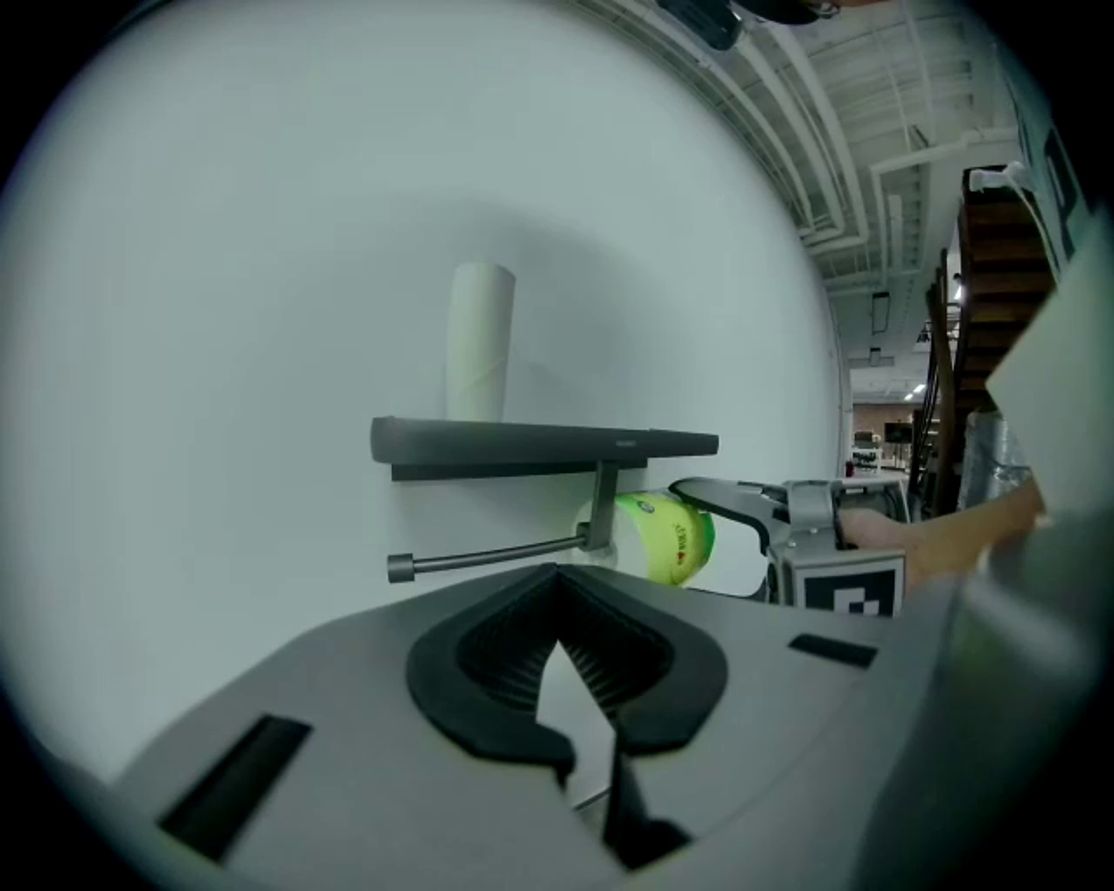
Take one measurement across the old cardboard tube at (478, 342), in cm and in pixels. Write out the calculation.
Physical size ≈ 3.7 cm
Edges: (447, 339), (508, 345)
Size in pixels = √((508 − 447)² + (345 − 339)²) = 61 px
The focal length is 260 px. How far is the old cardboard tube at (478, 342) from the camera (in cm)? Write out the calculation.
Distance = focal length × physical size ÷ size in pixels = 260 × 3.7 ÷ 61 = 15.8 cm
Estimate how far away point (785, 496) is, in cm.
15.6
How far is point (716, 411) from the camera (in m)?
0.401
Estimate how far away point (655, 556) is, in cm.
17.3
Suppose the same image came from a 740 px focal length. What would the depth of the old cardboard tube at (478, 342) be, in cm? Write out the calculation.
Distance = focal length × physical size ÷ size in pixels = 740 × 3.7 ÷ 61 = 44.9 cm
